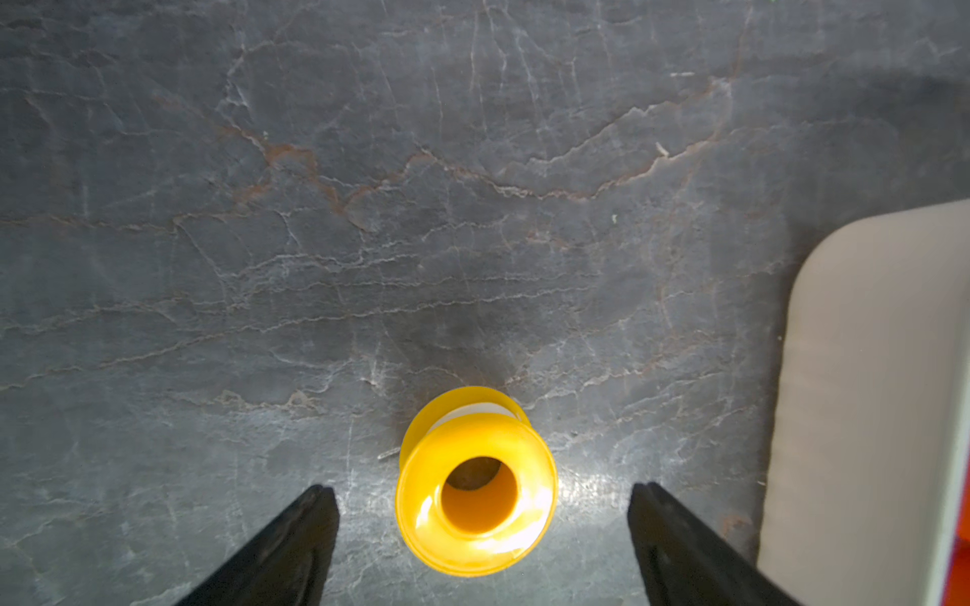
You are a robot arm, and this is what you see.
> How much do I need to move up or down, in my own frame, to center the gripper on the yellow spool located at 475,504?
Down: 36 mm
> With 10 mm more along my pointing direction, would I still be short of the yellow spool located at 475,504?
Yes
